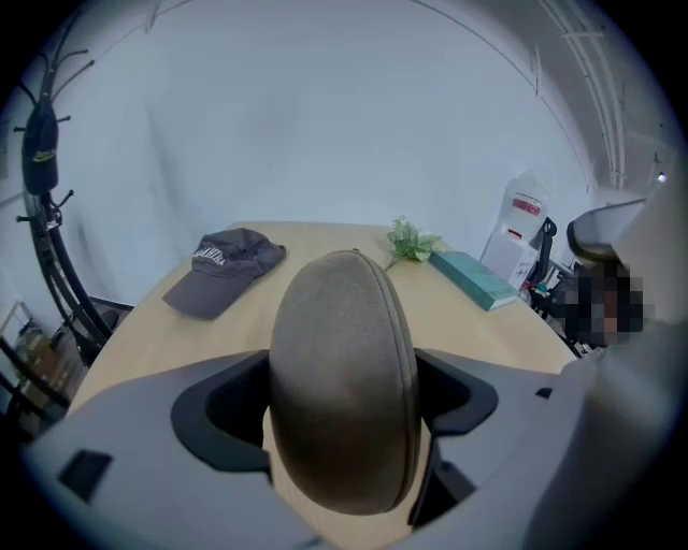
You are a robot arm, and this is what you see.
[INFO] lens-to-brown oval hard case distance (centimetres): 7
